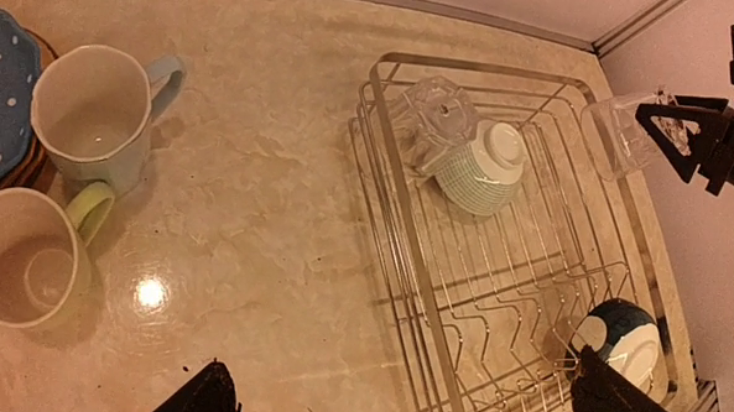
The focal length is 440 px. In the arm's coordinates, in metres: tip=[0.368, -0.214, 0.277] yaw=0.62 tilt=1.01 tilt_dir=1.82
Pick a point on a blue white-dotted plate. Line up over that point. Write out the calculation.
Blue white-dotted plate: at (26, 60)
Where the gripper would land: (234, 367)
Offset right in the picture ≈ -0.213 m
Offset up in the picture ≈ 0.194 m
Picture right, in the arm's axes = (cos(yaw), sin(yaw)) = (cos(0.62), sin(0.62)) = (0.814, 0.581)
Picture up, in the arm's axes = (-sin(yaw), cos(yaw)) = (-0.581, 0.814)
Move = offset right × picture right + offset up × picture up = -0.213 × (0.814, 0.581) + 0.194 × (-0.581, 0.814) = (-0.286, 0.034) m
New position = tip + move = (0.368, -0.214) + (-0.286, 0.034) = (0.082, -0.180) m
Distance to move = √((-0.286)² + 0.034²) = 0.288 m
Already lined up (within 0.02 m)? 0.288 ≥ 0.02, so no
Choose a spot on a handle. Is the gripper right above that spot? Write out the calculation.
Handle: at (89, 208)
Where the gripper would land: (234, 367)
Offset right in the picture ≈ -0.115 m
Offset up in the picture ≈ 0.083 m
Picture right, in the arm's axes = (cos(yaw), sin(yaw)) = (cos(0.62), sin(0.62)) = (0.814, 0.581)
Picture up, in the arm's axes = (-sin(yaw), cos(yaw)) = (-0.581, 0.814)
Move = offset right × picture right + offset up × picture up = -0.115 × (0.814, 0.581) + 0.083 × (-0.581, 0.814) = (-0.142, 0.001) m
New position = tip + move = (0.368, -0.214) + (-0.142, 0.001) = (0.226, -0.213) m
Distance to move = √((-0.142)² + 0.001²) = 0.142 m
Lined up (within 0.02 m)? 0.142 ≥ 0.02, so no
